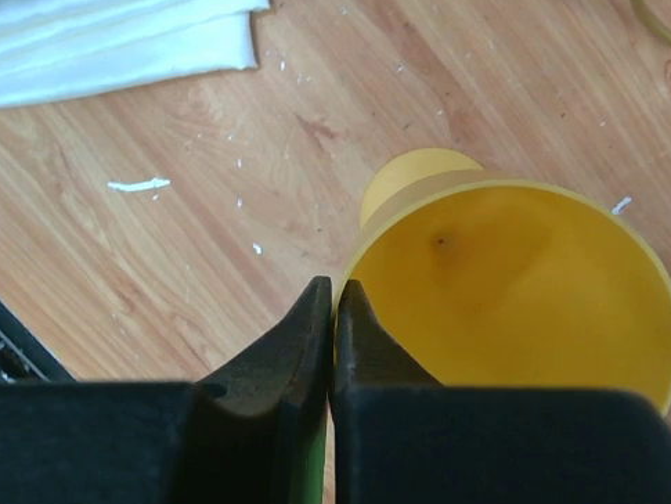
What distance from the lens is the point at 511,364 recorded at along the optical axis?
0.17 m

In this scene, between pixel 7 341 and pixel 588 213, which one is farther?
pixel 7 341

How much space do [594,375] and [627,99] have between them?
172mm

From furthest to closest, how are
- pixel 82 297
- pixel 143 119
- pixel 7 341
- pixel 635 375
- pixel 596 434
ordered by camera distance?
pixel 7 341
pixel 82 297
pixel 143 119
pixel 635 375
pixel 596 434

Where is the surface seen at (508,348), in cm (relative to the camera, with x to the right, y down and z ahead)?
(5.6, 3.1, 17.4)

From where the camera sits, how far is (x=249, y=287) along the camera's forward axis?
11.79 inches

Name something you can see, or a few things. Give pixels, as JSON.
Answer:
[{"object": "yellow wine glass", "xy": [530, 295]}]

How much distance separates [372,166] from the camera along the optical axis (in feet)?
0.91

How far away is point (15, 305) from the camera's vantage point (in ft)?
1.03

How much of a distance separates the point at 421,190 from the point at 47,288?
0.25 meters

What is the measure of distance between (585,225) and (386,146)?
144 mm

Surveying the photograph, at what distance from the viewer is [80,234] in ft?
0.99

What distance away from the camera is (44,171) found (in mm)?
293

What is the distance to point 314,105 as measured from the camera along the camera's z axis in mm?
271

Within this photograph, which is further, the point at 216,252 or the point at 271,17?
the point at 216,252

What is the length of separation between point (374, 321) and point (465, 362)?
0.08 m

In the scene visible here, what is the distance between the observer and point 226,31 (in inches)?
9.99

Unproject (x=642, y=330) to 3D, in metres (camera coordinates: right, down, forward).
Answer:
(0.078, 0.020, 0.134)
